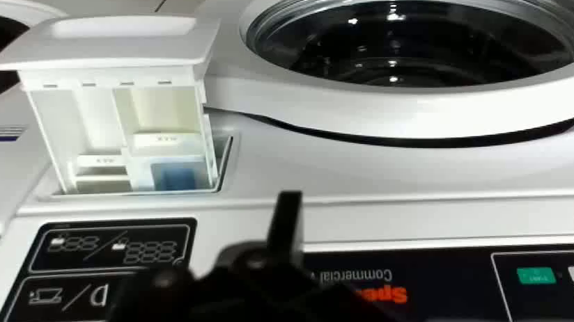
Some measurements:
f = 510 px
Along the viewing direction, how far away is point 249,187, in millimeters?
396
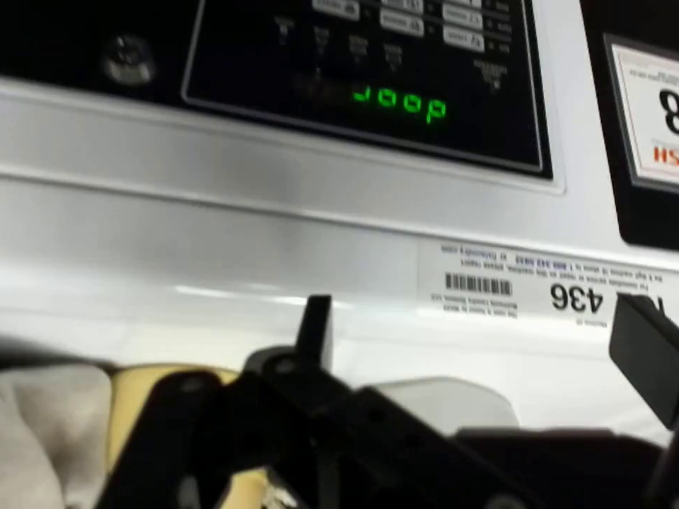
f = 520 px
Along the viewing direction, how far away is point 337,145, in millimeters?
218
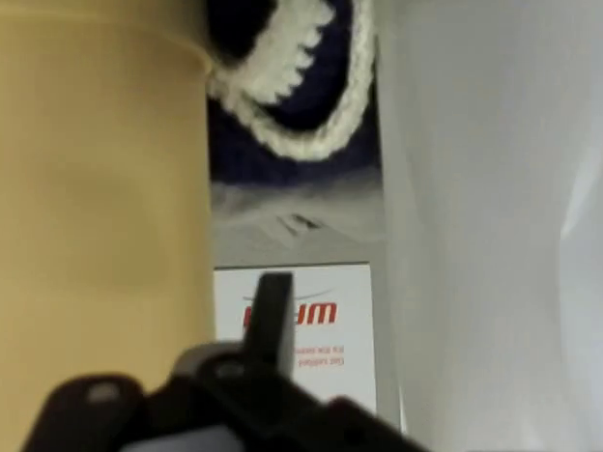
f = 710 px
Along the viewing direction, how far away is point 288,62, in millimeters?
189
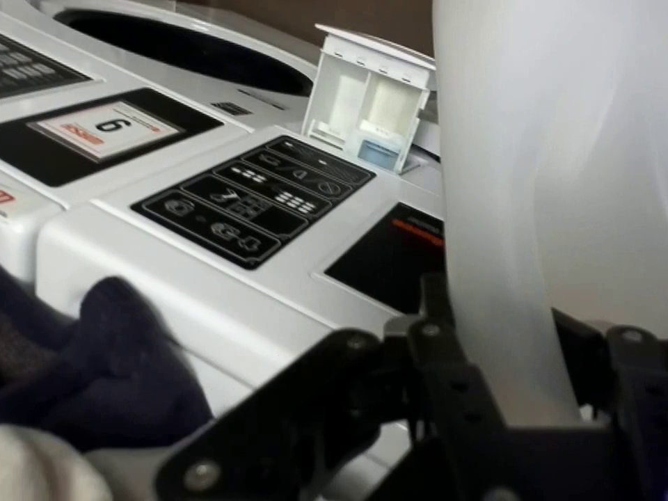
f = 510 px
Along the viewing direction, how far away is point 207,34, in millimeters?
1062
